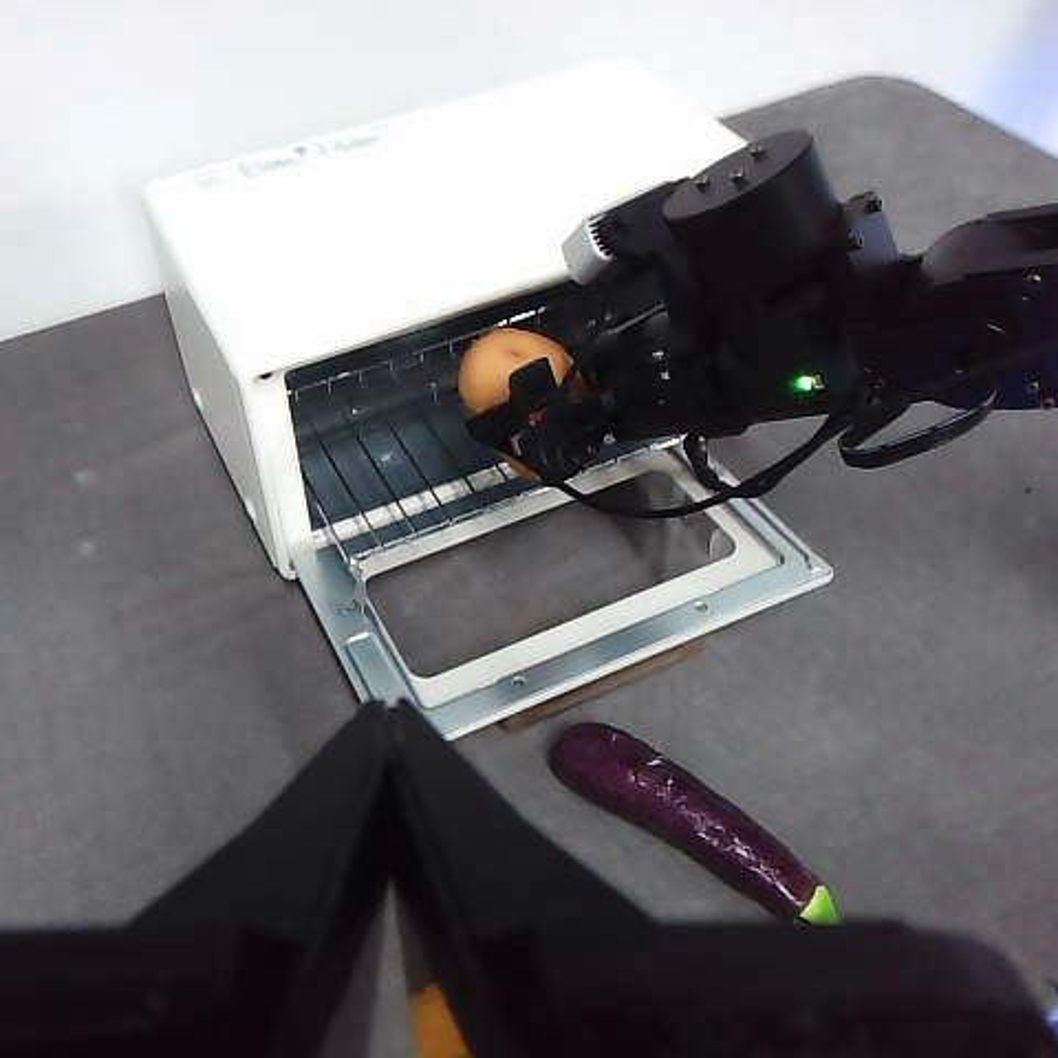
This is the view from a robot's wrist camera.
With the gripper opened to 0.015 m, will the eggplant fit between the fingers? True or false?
False
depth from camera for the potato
0.538 m or so.
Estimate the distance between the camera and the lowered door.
Roughly 0.580 m from the viewpoint.
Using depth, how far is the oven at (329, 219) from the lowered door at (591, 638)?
Close to 0.288 m.
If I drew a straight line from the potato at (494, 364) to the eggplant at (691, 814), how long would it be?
I'd say 0.257 m.
